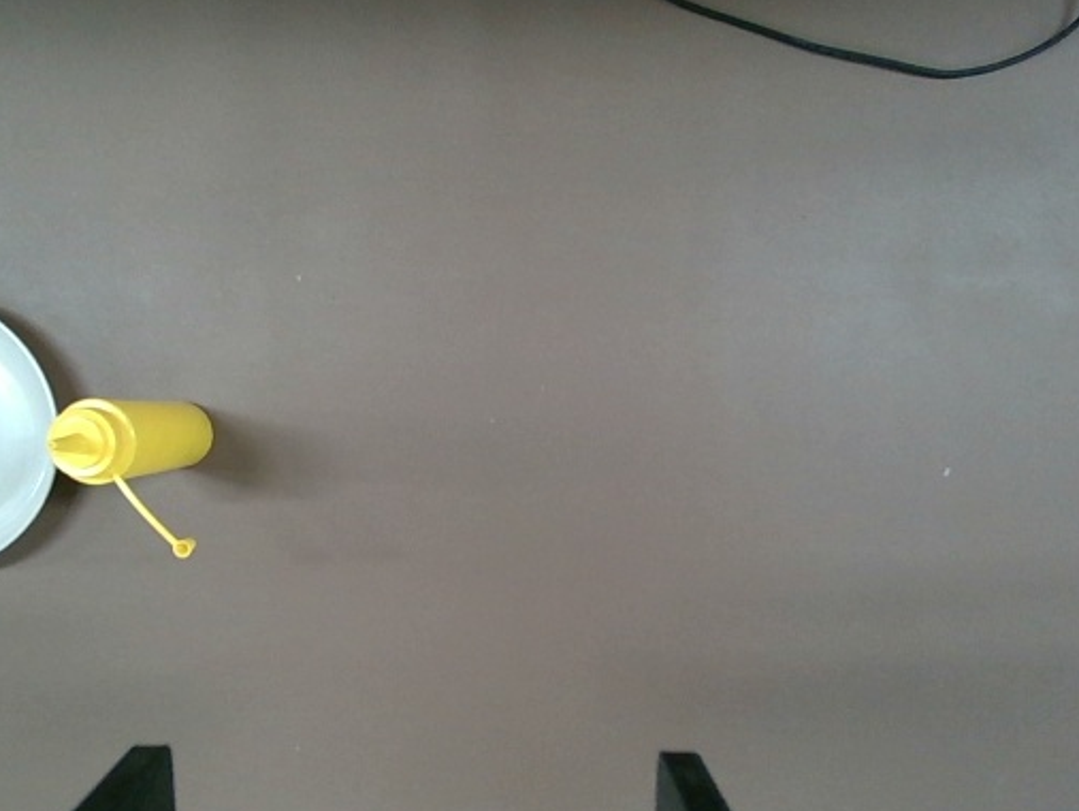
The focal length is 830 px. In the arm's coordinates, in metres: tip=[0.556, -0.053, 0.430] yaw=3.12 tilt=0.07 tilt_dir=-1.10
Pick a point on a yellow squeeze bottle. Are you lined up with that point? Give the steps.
Yellow squeeze bottle: pixel (103, 442)
Spot straight below the gripper: (475, 517)
Offset right in the picture ≈ -0.198 m
Offset up in the picture ≈ 0.060 m
Picture right, in the arm's axes = (cos(yaw), sin(yaw)) = (cos(3.12), sin(3.12)) = (-1.000, 0.022)
Picture up, in the arm's axes = (-sin(yaw), cos(yaw)) = (-0.022, -1.000)
Move = offset right * picture right + offset up * picture up = -0.198 * (-1.000, 0.022) + 0.060 * (-0.022, -1.000) = (0.197, -0.064) m
Target = tip + move = (0.556, -0.053) + (0.197, -0.064) = (0.753, -0.117) m
Length of the move = sqrt(0.197^2 + (-0.064)^2) = 0.207 m
Lined up (within 0.02 m)? 0.207 >= 0.02, so no
